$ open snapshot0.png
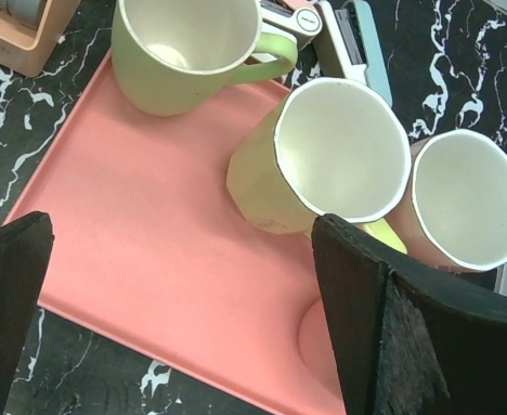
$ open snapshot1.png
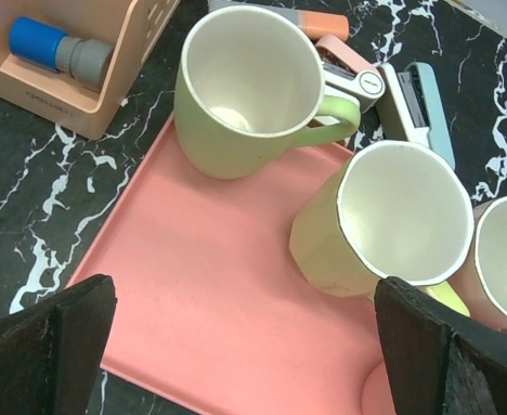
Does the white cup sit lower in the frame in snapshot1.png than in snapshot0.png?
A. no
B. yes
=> B.
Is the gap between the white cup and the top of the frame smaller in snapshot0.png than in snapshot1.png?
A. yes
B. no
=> A.
